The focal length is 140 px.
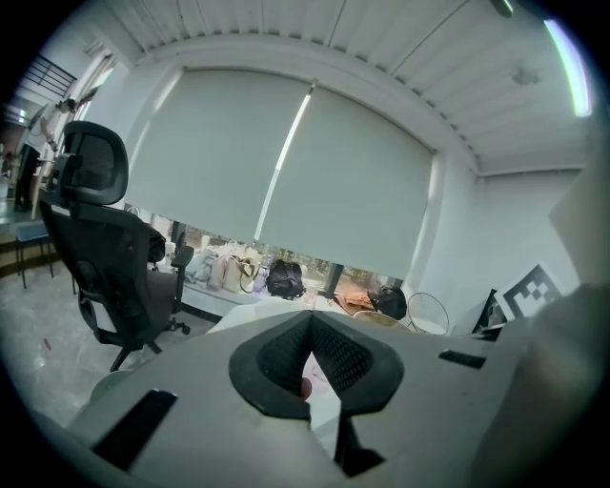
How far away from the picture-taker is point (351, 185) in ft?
4.20

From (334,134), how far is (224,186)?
3.693 ft

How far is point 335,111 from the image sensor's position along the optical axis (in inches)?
45.73

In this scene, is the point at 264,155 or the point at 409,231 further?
the point at 409,231

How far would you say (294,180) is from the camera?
1195 millimetres

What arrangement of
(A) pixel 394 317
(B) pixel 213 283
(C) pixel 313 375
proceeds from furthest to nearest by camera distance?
(A) pixel 394 317
(B) pixel 213 283
(C) pixel 313 375

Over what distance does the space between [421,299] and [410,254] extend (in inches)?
21.80

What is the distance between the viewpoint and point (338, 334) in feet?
0.26

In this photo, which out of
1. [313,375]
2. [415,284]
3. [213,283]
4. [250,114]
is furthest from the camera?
[415,284]

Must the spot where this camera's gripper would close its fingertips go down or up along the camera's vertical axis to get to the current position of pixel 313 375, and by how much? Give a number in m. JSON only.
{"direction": "down", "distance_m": 0.718}

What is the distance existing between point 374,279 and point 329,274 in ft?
2.39

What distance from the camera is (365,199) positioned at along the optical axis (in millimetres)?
1323

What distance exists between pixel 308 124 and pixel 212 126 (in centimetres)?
92.5

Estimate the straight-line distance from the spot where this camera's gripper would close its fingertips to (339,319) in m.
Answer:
0.02

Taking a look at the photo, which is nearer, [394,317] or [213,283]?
[213,283]

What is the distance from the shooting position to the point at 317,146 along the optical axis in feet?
3.89

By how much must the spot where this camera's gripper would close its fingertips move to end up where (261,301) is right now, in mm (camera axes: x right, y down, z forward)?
(-347, 377, 859)

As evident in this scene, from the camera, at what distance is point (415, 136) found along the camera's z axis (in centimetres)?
133.3

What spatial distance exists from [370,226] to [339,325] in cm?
142.7

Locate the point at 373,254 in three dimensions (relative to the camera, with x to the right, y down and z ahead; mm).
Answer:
(666, 133, 1411)

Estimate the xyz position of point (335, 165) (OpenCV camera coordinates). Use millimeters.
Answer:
(245, -714, 1233)

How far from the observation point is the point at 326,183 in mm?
1242

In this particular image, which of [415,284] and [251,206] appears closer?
[251,206]

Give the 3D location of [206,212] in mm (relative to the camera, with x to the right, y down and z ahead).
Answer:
(-900, -265, 1100)

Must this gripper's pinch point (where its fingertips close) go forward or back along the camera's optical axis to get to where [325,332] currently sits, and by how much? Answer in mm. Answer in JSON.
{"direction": "back", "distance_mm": 19}

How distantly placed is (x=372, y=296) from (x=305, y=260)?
81.9 centimetres

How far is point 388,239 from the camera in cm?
142.4
